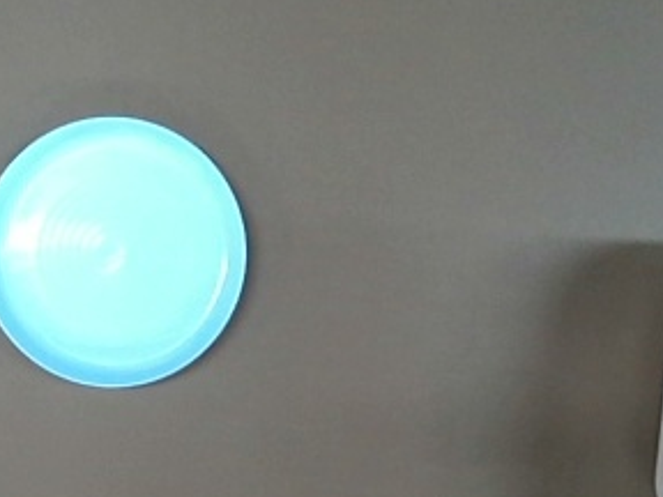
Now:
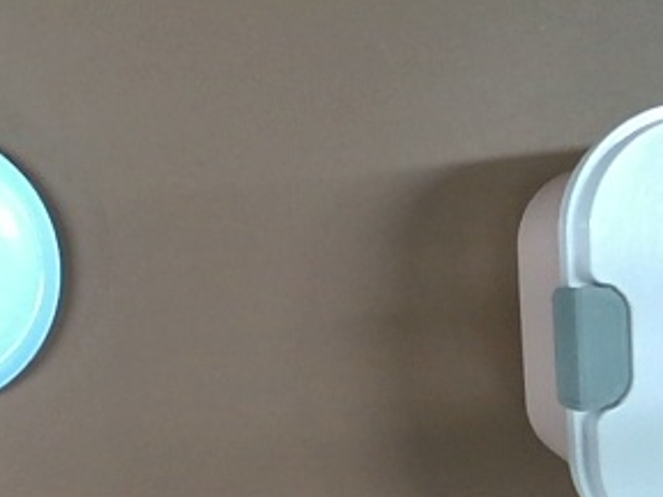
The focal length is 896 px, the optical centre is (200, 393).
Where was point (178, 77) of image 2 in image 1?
[382, 117]
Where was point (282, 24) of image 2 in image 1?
[486, 85]
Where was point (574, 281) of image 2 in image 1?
out of view
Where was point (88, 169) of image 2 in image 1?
[283, 187]
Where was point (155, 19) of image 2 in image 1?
[370, 61]
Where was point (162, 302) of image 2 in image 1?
[328, 322]
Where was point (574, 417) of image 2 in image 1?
out of view
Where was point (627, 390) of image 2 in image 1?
out of view
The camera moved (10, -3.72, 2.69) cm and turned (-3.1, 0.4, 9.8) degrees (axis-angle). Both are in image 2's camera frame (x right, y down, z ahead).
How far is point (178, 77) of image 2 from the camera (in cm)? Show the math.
In image 1: (382, 117)
Lens distortion: small
With the camera's turn undone = (382, 117) rotated by (3.1, -0.4, -9.8) degrees = (324, 36)
Parallax in x = 324 − 178 = 146 px
Pixels from centre = 324 − 200 = 124 px
Depth = (focal length × move right − pixels from centre × move ahead) / parallax = (896 × 10 − 124 × 2.69) / 146 = (8960 − 333.56) / 146 = 8626.44 / 146 = 59.1 cm
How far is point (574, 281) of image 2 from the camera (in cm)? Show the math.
In image 1: out of view, so can't triangulate
Depth by eye ≈ 46.3 cm
